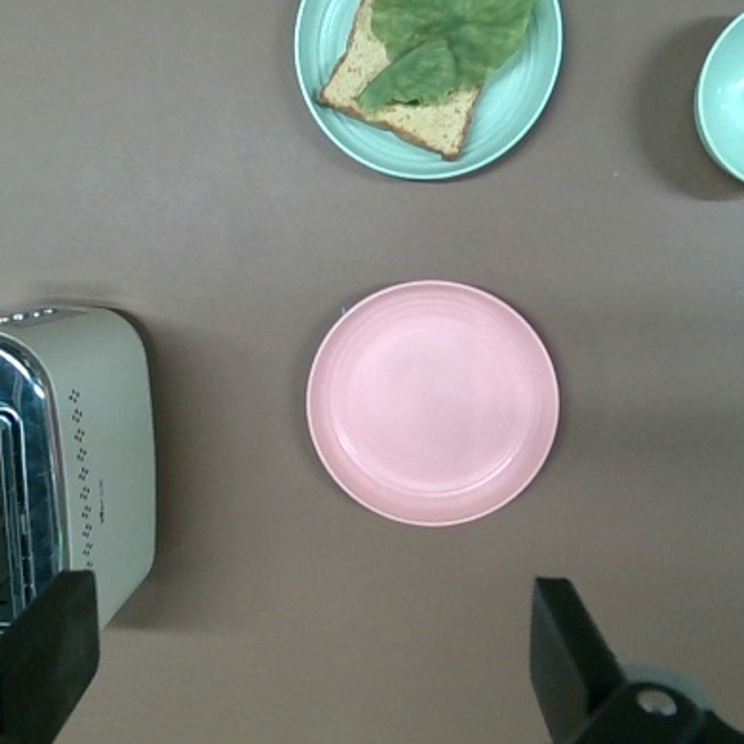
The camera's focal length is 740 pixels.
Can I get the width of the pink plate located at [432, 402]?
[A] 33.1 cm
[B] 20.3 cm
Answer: [B] 20.3 cm
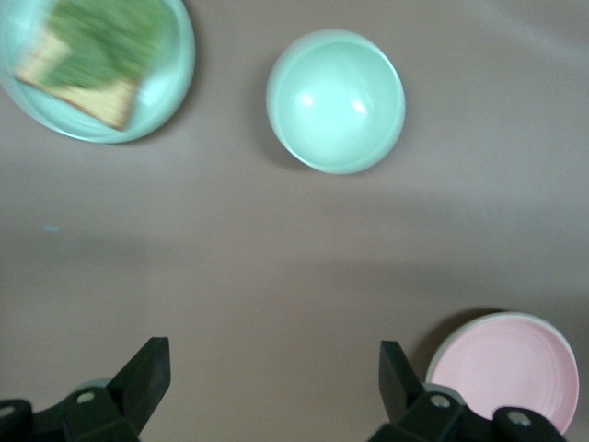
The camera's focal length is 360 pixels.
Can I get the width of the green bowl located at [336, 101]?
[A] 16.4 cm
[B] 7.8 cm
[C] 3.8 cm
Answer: [A] 16.4 cm
